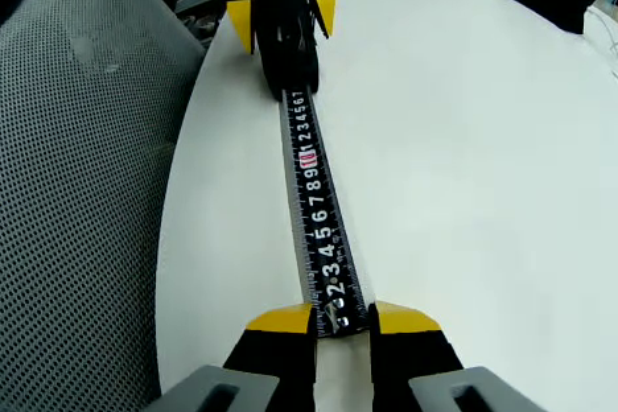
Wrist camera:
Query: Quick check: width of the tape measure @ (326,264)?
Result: About 2.6 cm across.
